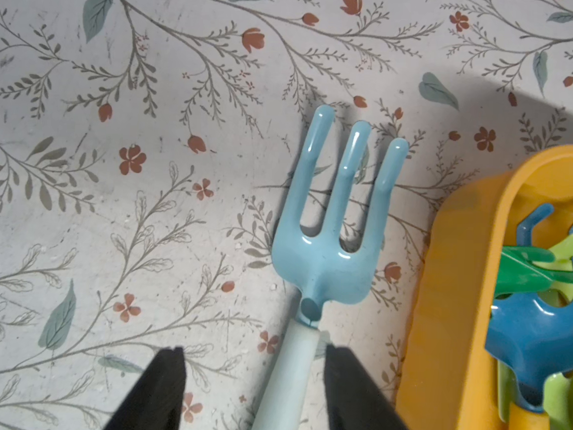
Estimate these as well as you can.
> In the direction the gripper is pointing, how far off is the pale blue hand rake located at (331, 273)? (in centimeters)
The pale blue hand rake located at (331, 273) lies ahead of the gripper tips, along the gripper axis, by 8.9 centimeters.
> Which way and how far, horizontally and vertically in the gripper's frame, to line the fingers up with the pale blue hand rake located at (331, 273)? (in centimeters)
To center the pale blue hand rake located at (331, 273) on the tool axis, the gripper moves 4.8 centimeters right and 4.9 centimeters down.
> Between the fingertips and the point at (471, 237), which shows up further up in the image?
In the image, the point at (471, 237) appears further up.
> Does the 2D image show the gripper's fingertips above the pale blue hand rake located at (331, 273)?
No.
